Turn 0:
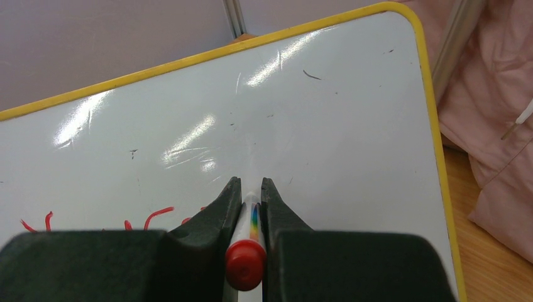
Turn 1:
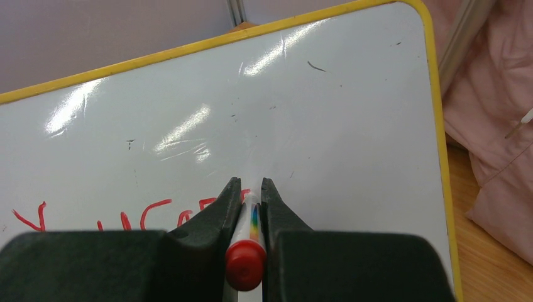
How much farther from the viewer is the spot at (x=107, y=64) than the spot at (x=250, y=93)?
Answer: 15.9 inches.
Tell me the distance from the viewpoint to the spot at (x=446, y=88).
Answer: 11.6 inches.
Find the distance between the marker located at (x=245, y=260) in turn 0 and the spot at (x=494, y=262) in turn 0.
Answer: 13.2 inches.
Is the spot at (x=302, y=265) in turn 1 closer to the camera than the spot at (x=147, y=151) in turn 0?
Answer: Yes.
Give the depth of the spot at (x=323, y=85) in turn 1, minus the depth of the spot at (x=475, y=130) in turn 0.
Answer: -3.5 inches.
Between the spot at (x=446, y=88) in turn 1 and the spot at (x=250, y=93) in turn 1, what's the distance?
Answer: 9.4 inches.
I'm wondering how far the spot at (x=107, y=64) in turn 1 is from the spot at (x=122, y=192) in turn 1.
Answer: 20.4 inches.
